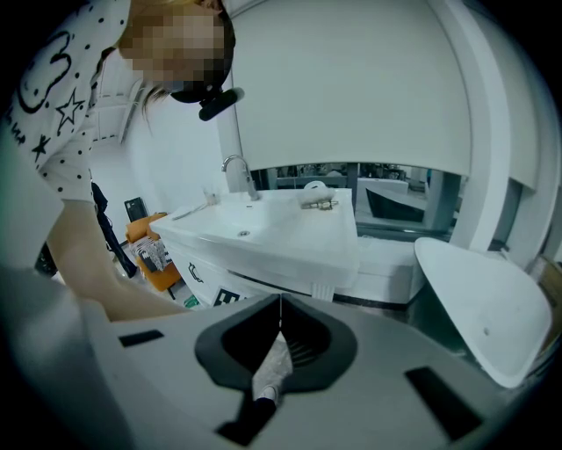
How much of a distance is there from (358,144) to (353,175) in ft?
0.60

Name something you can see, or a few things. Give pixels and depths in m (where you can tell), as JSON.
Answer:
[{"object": "polka-dot sleeve", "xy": [52, 105]}, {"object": "white washbasin", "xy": [263, 233]}, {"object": "white rounded shell", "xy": [479, 308]}, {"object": "faucet", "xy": [251, 188], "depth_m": 0.666}]

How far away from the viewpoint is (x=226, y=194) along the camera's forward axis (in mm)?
881

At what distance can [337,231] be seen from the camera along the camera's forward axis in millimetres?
320

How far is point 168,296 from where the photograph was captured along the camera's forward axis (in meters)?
0.94

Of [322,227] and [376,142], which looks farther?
[376,142]

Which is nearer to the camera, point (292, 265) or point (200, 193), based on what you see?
point (292, 265)

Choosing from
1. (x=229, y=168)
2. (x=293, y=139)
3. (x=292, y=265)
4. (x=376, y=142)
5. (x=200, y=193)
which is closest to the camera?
(x=292, y=265)

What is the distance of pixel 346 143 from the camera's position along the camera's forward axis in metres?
0.62

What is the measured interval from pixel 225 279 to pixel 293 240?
32.2 centimetres

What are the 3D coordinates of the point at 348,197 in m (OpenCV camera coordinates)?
(0.301, -0.125, 0.538)

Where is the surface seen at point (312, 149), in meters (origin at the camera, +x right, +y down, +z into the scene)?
(0.191, -0.452, 0.710)

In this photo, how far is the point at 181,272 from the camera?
0.75 m

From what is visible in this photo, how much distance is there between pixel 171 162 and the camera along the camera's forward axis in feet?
3.47

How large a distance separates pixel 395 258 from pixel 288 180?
4.116 ft

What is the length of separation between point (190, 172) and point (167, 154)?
521 mm

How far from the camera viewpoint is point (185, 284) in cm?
108.9

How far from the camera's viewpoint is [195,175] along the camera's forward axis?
972mm
